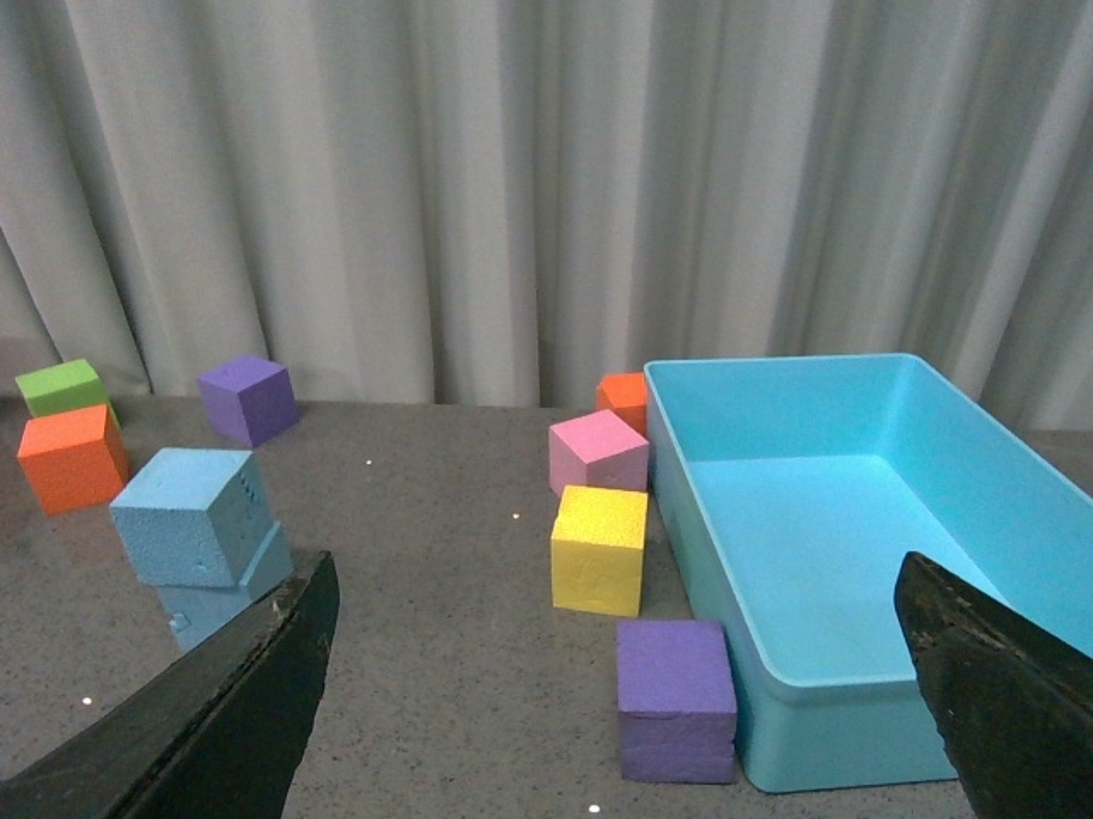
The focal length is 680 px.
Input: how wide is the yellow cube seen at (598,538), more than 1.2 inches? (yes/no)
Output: yes
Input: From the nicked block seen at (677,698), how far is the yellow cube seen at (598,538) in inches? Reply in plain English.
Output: Just about 4.7 inches.
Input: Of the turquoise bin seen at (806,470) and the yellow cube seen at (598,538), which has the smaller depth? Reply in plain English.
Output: Pretty sure it's the yellow cube.
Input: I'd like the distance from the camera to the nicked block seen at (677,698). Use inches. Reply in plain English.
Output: Maybe 13.1 inches.
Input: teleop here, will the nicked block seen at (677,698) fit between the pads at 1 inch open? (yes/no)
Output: no
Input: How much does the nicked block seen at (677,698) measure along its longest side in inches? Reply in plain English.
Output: It comes to about 3.1 inches.
